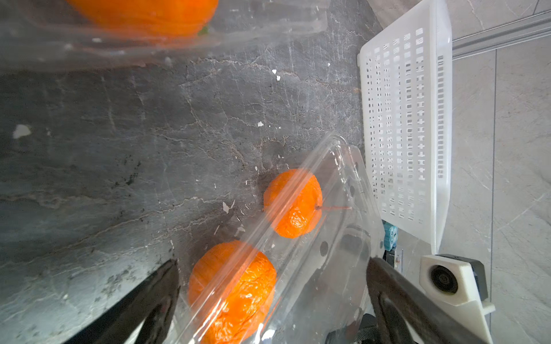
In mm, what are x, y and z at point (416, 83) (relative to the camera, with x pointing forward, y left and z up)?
(250, -184, 98)

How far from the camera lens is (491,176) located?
1.444 feet

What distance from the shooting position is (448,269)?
16.5cm

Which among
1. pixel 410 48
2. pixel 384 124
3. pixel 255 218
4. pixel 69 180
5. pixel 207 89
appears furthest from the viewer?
pixel 384 124

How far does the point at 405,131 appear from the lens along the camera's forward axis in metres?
0.273

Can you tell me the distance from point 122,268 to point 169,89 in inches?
4.09

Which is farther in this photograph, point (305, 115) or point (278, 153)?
point (305, 115)

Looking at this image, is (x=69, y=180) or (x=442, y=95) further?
(x=442, y=95)

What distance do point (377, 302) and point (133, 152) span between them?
0.484 feet

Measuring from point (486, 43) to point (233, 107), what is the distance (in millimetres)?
625

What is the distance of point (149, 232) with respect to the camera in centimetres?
11.9

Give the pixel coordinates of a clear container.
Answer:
[336,238]

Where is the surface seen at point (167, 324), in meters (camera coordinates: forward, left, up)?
(0.086, 0.048, -0.067)

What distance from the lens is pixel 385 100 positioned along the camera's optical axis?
291 millimetres

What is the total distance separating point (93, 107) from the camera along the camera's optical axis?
10.0 centimetres

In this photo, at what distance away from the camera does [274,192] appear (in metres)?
0.174

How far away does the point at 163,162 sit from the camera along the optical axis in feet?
0.405

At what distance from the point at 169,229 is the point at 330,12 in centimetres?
30.5
